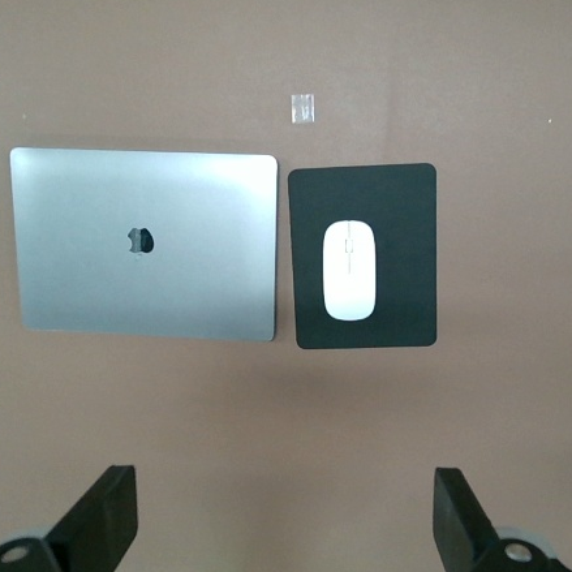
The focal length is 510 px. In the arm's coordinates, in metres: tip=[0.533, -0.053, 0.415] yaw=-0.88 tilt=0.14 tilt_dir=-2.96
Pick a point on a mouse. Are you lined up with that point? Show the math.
Mouse: at (349, 283)
Going straight down, the gripper lands at: (333, 266)
Offset right in the image ≈ 0.018 m
Offset up in the image ≈ -0.020 m
Image right, in the arm's axes = (cos(yaw), sin(yaw)) = (cos(-0.88), sin(-0.88)) = (0.637, -0.771)
Image up, in the arm's axes = (-sin(yaw), cos(yaw)) = (0.771, 0.637)
Move = offset right × image right + offset up × image up = 0.018 × (0.637, -0.771) + (-0.020) × (0.771, 0.637) = (-0.004, -0.027) m
Goal = tip + move = (0.533, -0.053) + (-0.004, -0.027) = (0.529, -0.080) m
Distance to move = √((-0.004)² + (-0.027)²) = 0.027 m
Lined up (within 0.02 m)? 0.027 ≥ 0.02, so no
